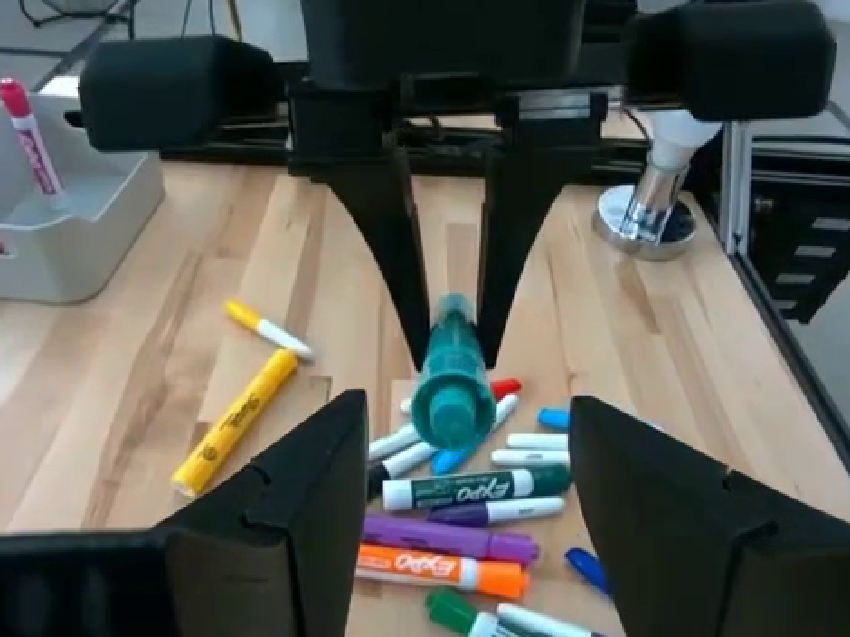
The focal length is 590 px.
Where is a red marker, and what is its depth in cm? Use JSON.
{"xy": [13, 95], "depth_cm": 46.4}
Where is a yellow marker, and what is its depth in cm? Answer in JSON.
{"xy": [194, 473], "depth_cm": 35.3}
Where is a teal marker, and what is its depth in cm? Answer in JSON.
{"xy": [451, 408], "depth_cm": 12.4}
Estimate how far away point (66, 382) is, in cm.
41.2
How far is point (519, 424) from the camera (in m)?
0.412
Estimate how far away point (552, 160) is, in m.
0.158
